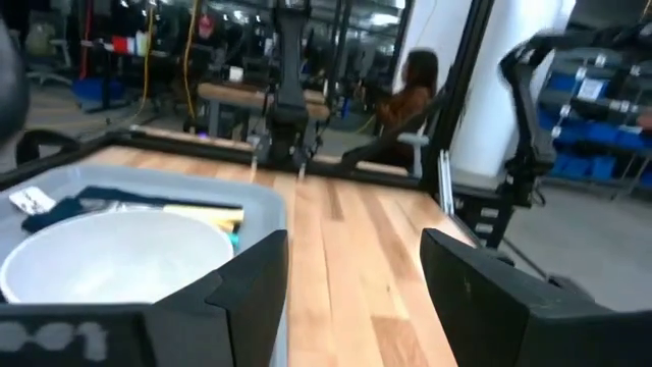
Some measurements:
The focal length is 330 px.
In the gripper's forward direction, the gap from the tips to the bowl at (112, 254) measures 16 centimetres.
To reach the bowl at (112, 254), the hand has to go left.
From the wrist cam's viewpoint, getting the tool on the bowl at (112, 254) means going down.
